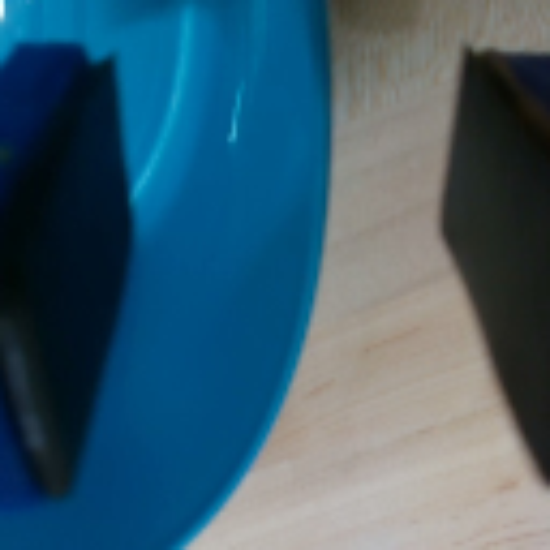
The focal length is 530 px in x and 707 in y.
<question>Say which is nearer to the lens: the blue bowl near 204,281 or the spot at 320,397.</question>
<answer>the blue bowl near 204,281</answer>
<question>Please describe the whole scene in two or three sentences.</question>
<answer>A shiny blue dish with a curved rim occupies the left side of the view, and light wood with visible grain lies to its right. Two dark, blurred gripper fingers enter the frame from opposite sides, the left one in front of the dish and the right one in front of the wood.</answer>
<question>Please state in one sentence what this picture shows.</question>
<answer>The picture shows a close view of part of a glossy blue dish on a pale wooden surface, with dark gripper fingers at the left and right edges.</answer>
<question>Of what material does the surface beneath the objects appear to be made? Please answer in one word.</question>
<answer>Wood</answer>
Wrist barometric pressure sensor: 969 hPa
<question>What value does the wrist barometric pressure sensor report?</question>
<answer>969 hPa</answer>
